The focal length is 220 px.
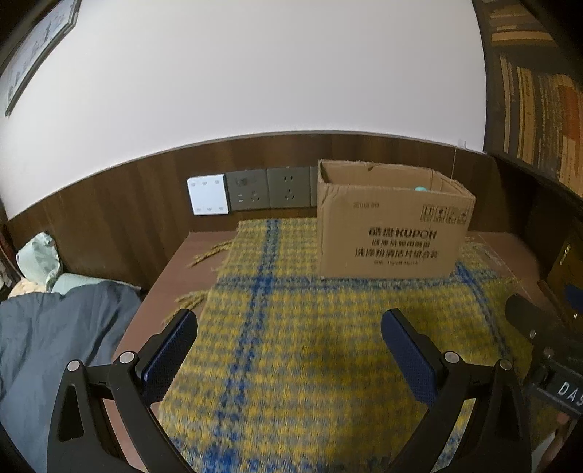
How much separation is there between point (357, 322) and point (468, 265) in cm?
27.3

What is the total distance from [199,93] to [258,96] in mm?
131

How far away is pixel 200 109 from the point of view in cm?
38.6

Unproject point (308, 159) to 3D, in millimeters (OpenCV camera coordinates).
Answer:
(37, -167, 407)

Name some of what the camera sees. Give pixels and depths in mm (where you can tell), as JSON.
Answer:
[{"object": "brown wooden table", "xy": [171, 277], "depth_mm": 383}, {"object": "dark blue fabric", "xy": [55, 338]}, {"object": "white switch plate", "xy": [208, 195], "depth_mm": 448}]

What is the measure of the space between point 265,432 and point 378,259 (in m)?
0.264

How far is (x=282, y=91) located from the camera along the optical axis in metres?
0.367

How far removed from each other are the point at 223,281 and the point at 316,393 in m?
0.226

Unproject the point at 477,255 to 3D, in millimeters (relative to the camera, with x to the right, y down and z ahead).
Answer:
(400, 18, 354)

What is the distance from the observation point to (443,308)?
0.262 meters

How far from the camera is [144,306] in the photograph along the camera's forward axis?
319mm

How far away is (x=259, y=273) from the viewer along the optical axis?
362 millimetres

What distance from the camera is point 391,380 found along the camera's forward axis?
0.642ft

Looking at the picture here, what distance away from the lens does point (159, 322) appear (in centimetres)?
29.3

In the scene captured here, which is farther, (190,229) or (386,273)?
(190,229)

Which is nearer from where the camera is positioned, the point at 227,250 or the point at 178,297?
the point at 178,297

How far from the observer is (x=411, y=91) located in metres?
0.336

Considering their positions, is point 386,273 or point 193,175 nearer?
point 386,273
